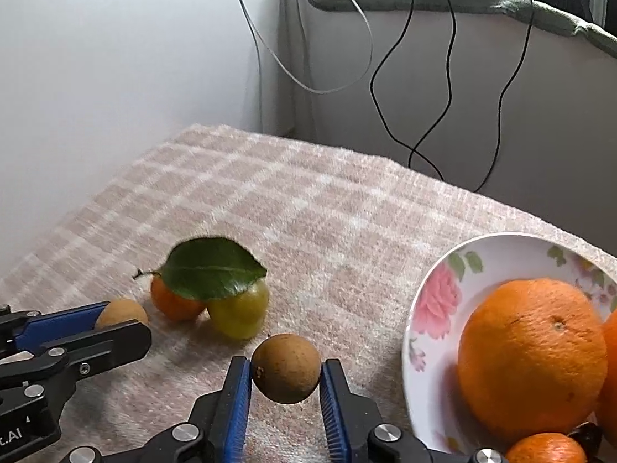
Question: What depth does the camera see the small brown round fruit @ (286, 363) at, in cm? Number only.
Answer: 10.9

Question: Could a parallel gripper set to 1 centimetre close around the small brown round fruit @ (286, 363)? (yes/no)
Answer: No

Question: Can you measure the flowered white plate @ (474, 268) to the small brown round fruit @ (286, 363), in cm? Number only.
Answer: 12.3

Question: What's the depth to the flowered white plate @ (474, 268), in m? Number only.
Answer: 0.166

